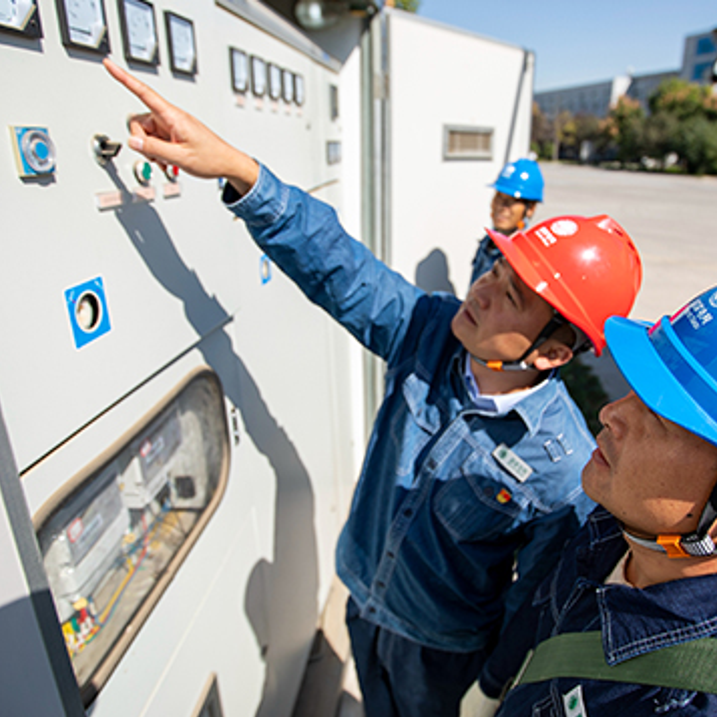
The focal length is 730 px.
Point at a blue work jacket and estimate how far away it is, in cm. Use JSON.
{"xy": [432, 444], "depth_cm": 113.7}
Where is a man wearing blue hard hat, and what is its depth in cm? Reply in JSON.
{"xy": [509, 209], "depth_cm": 249.8}
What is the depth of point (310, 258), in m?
1.029
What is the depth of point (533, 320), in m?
1.051
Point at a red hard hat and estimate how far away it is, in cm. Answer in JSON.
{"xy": [577, 270], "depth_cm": 104.1}
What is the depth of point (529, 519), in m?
1.058
